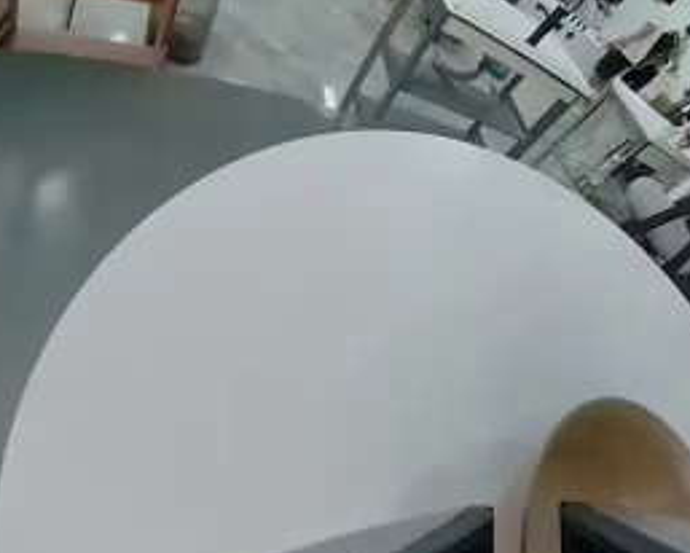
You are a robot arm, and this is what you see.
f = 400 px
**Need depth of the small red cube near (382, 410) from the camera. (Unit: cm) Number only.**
not visible

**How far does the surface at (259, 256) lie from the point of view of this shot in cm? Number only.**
17.3

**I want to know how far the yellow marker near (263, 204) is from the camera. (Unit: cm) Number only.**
no yellow marker in this image

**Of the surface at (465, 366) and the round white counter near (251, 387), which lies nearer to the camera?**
round white counter near (251, 387)

